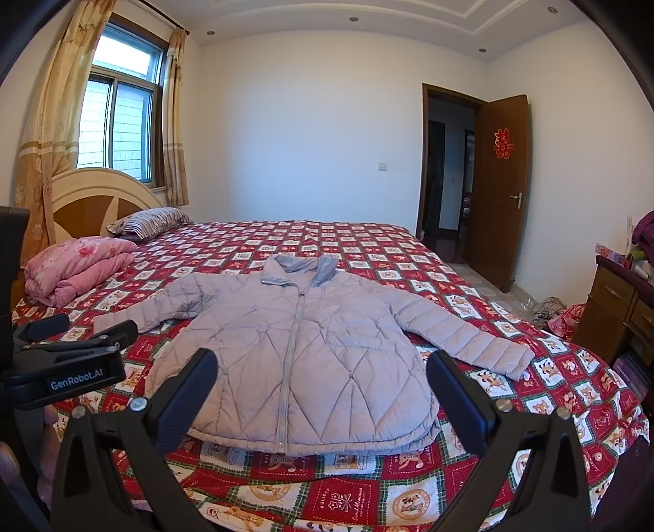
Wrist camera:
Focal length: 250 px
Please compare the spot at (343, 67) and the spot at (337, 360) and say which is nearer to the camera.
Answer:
The spot at (337, 360)
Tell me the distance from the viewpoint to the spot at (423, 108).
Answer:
2017 millimeters
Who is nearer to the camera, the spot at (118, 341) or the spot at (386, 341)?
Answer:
The spot at (118, 341)
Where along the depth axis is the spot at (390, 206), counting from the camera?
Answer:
2493 millimeters
